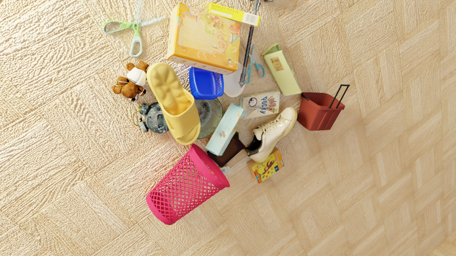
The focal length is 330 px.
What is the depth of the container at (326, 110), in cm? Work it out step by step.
Edges: (299, 107), (344, 107)
Physical span parallel to the image plane ≈ 16.8 cm
Span in pixels = 344 − 299 = 45 px
Distance from the camera = focal length × physical span / span in pixels = 330 × 16.8 / 45 = 123.2 cm
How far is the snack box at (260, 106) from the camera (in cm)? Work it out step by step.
Edges: (239, 105), (279, 98)
Physical span parallel to the image plane ≈ 14.3 cm
Span in pixels = √((279 − 239)² + (105 − 98)²) = 41 px
Distance from the camera = focal length × physical span / span in pixels = 330 × 14.3 / 41 = 115.1 cm
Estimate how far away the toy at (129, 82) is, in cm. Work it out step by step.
Edges: (145, 62), (125, 96)
Physical span parallel to the image plane ≈ 11.0 cm
Span in pixels = √((145 − 125)² + (96 − 62)²) = 39 px
Distance from the camera = focal length × physical span / span in pixels = 330 × 11.0 / 39 = 93.1 cm
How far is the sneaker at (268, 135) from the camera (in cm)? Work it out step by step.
Edges: (292, 107), (250, 158)
Physical span parallel to the image plane ≈ 23.9 cm
Span in pixels = √((292 − 250)² + (158 − 107)²) = 66 px
Distance from the camera = focal length × physical span / span in pixels = 330 × 23.9 / 66 = 119.5 cm
